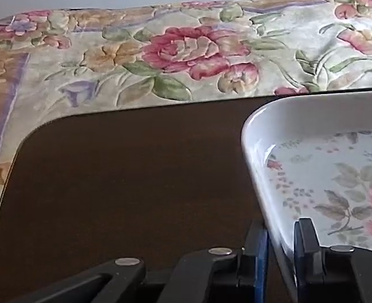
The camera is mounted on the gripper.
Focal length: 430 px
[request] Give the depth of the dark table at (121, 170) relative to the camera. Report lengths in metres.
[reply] 0.314 m
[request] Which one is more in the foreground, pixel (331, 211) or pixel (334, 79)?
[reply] Pixel (331, 211)
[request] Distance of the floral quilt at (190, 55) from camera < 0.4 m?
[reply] No
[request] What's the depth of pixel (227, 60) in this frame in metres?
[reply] 0.976 m
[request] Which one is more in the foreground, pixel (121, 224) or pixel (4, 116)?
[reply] Pixel (121, 224)
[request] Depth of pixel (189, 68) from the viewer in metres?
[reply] 0.953 m
